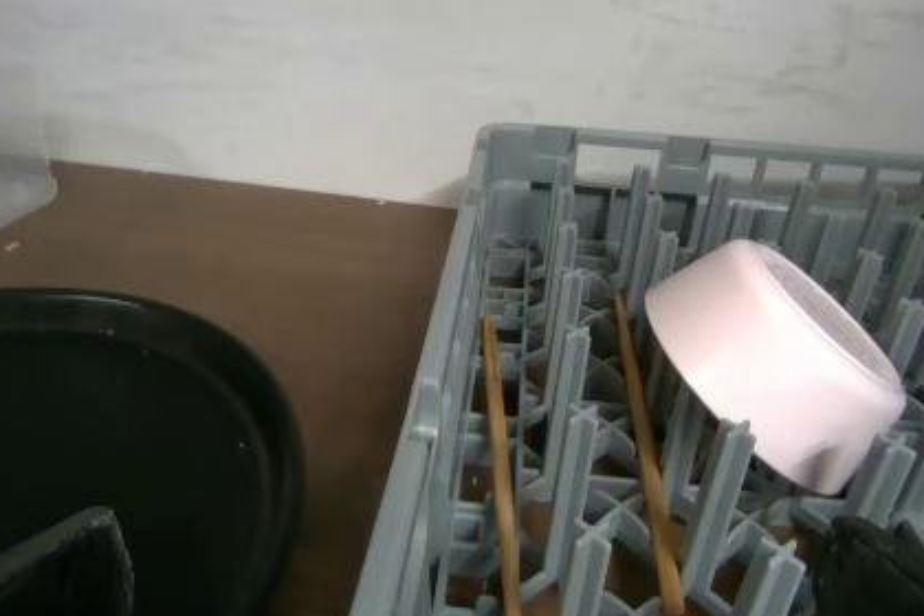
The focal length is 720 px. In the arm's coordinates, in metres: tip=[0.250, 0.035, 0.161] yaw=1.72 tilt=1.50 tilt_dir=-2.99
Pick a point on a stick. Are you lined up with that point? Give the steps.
Stick: pixel (672, 588)
Spot straight below the gripper: below the image
Gap right in the image ≈ 0.088 m
Gap up in the image ≈ 0.121 m
Image right, in the arm's axes = (cos(yaw), sin(yaw)) = (cos(1.72), sin(1.72)) = (-0.149, 0.989)
Image up, in the arm's axes = (-sin(yaw), cos(yaw)) = (-0.989, -0.149)
Move = gap right * image right + gap up * image up = 0.088 * (-0.149, 0.989) + 0.121 * (-0.989, -0.149) = (-0.133, 0.069) m
Target = tip + move = (0.250, 0.035) + (-0.133, 0.069) = (0.117, 0.104) m
Length of the move = sqrt((-0.133)^2 + 0.069^2) = 0.150 m
Lined up (within 0.02 m)? 0.150 >= 0.02, so no
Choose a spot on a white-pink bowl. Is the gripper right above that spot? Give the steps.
White-pink bowl: pixel (784, 366)
Spot straight below the gripper: below the image
Gap right in the image ≈ 0.128 m
Gap up in the image ≈ 0.163 m
Image right, in the arm's axes = (cos(yaw), sin(yaw)) = (cos(1.72), sin(1.72)) = (-0.149, 0.989)
Image up, in the arm's axes = (-sin(yaw), cos(yaw)) = (-0.989, -0.149)
Move = gap right * image right + gap up * image up = 0.128 * (-0.149, 0.989) + 0.163 * (-0.989, -0.149) = (-0.180, 0.102) m
Target = tip + move = (0.250, 0.035) + (-0.180, 0.102) = (0.070, 0.137) m
Length of the move = sqrt((-0.180)^2 + 0.102^2) = 0.207 m
Lined up (within 0.02 m)? 0.207 >= 0.02, so no
